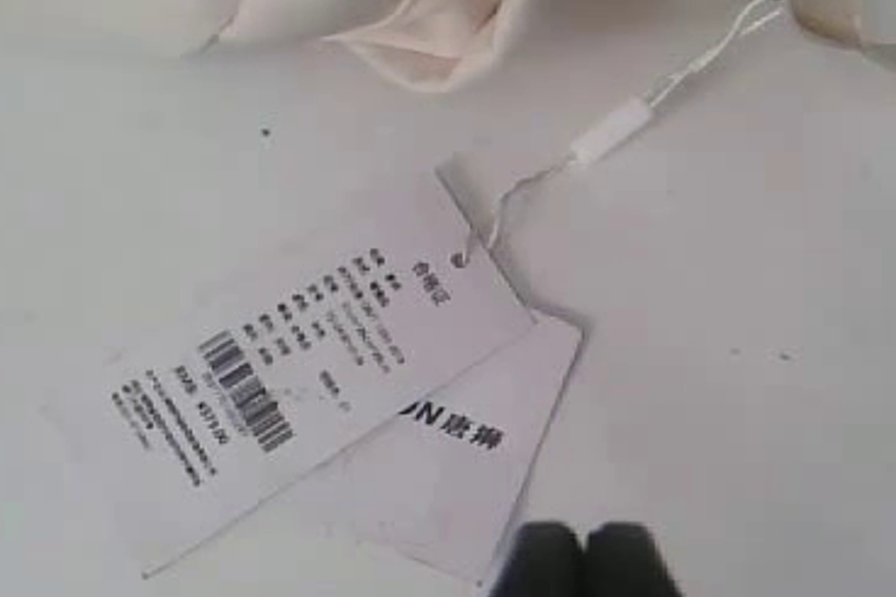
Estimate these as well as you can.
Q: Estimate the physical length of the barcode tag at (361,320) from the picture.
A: 9.6 centimetres
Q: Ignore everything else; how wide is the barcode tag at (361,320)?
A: 4.8 centimetres
